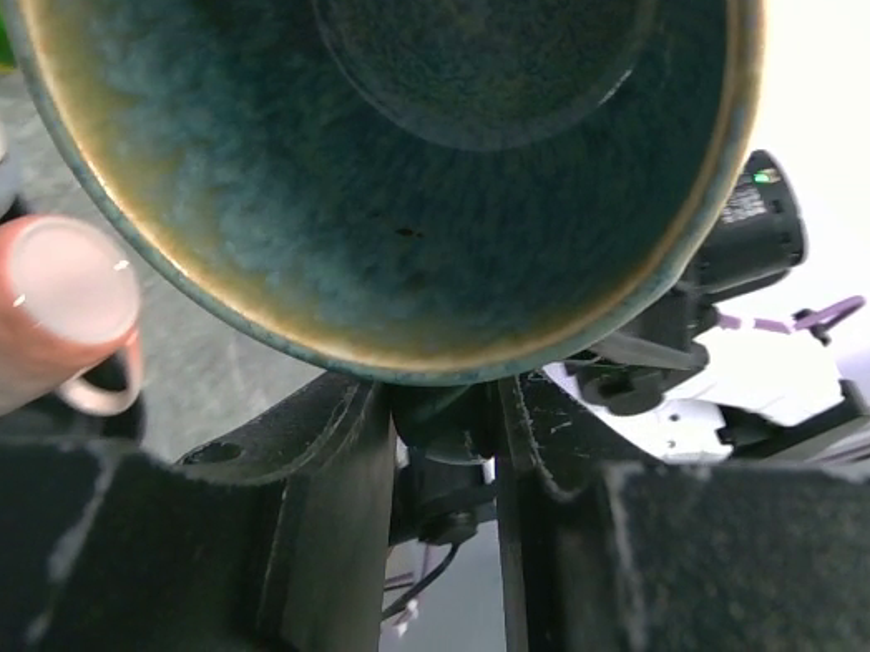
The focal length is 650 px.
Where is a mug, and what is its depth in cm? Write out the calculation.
Pixel: (40, 291)
Endpoints: (43, 214), (43, 394)
Size in pixels = 394 - 214 = 180 px
Real size ≈ 9.4 cm
Depth = focal length · real size / size in pixels = 650 · 9.4 / 180 = 33.9 cm
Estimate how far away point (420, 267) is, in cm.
11.4
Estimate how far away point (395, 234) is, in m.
0.12
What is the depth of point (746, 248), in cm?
27.6
